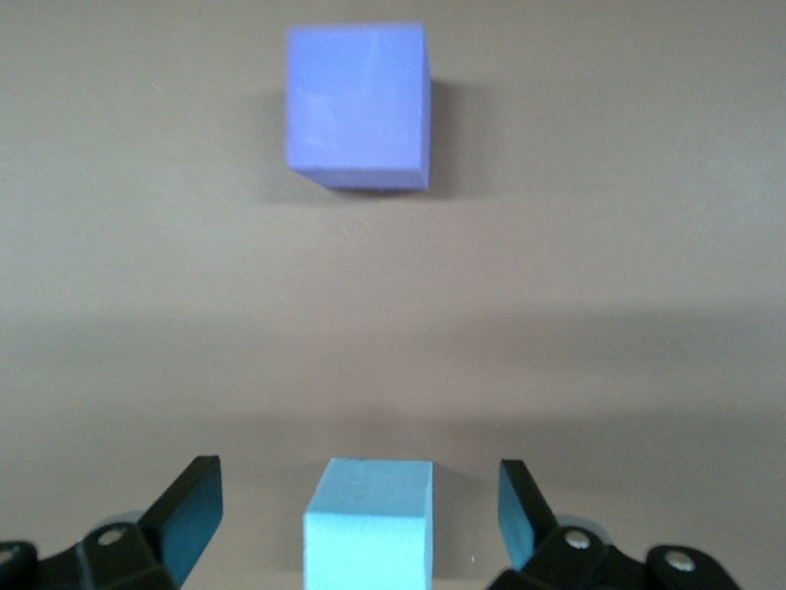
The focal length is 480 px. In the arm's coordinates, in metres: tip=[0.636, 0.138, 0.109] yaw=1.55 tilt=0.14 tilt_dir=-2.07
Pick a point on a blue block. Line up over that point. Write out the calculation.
Blue block: pixel (370, 516)
Going straight down, the gripper lands at: (399, 390)
Gap right in the image: about -0.009 m
Gap up in the image: about -0.047 m
Image right, in the arm's axes = (cos(yaw), sin(yaw)) = (cos(1.55), sin(1.55)) = (0.021, 1.000)
Image up, in the arm's axes = (-sin(yaw), cos(yaw)) = (-1.000, 0.021)
Move = gap right * image right + gap up * image up = -0.009 * (0.021, 1.000) + (-0.047) * (-1.000, 0.021) = (0.047, -0.010) m
Target = tip + move = (0.636, 0.138) + (0.047, -0.010) = (0.683, 0.128) m
Distance to move = sqrt(0.047^2 + (-0.010)^2) = 0.048 m
Already lined up (within 0.02 m)? 0.048 >= 0.02, so no
